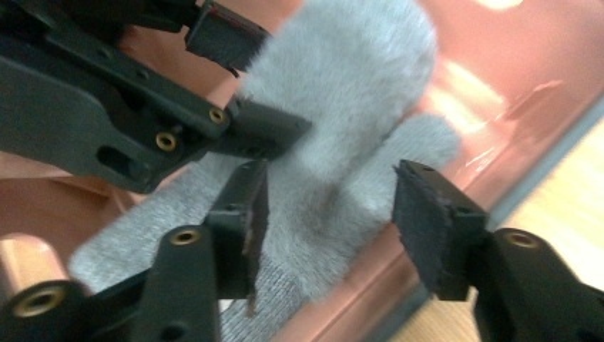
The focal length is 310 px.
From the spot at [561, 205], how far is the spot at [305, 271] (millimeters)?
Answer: 153 millimeters
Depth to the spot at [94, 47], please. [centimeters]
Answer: 8.1 centimeters
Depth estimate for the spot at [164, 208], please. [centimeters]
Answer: 13.1 centimeters
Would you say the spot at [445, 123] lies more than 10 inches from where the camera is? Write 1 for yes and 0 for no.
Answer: 0
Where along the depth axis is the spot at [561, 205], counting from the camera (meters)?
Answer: 0.175 meters
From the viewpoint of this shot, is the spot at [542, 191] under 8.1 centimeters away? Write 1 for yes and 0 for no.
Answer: 0
